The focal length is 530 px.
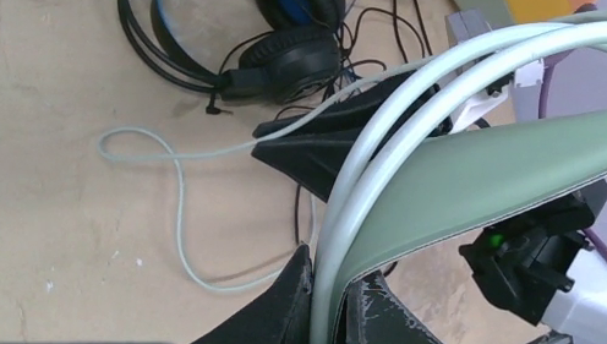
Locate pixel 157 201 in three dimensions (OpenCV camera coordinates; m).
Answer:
(-0.134, 0.027, 0.508)

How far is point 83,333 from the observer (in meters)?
0.45

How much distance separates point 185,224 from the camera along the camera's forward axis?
0.52 meters

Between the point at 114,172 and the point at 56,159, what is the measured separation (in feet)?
0.15

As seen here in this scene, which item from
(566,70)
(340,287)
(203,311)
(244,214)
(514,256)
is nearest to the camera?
(340,287)

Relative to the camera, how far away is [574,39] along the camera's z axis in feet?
0.41

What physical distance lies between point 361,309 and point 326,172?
0.764 feet

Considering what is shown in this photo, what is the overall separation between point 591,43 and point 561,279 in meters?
0.30

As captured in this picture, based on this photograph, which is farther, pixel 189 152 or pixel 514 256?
pixel 189 152

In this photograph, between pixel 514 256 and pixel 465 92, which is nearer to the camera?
pixel 465 92

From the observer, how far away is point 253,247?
1.817 ft

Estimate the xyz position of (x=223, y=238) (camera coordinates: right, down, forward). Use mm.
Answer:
(-78, 66, 538)

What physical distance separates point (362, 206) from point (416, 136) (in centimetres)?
2.1

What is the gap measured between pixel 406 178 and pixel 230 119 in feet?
1.49

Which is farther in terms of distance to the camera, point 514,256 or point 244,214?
point 244,214

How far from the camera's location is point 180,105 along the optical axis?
0.53m

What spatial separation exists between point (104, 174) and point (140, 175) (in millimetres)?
30

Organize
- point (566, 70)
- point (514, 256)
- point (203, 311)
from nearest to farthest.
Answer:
1. point (514, 256)
2. point (203, 311)
3. point (566, 70)

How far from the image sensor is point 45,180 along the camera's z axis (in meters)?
0.46

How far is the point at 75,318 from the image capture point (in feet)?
1.50

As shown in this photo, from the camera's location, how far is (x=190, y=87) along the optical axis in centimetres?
51.7

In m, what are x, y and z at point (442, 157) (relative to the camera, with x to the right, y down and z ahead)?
(0.033, -0.004, 0.122)

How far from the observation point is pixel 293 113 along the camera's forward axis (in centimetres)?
59.9
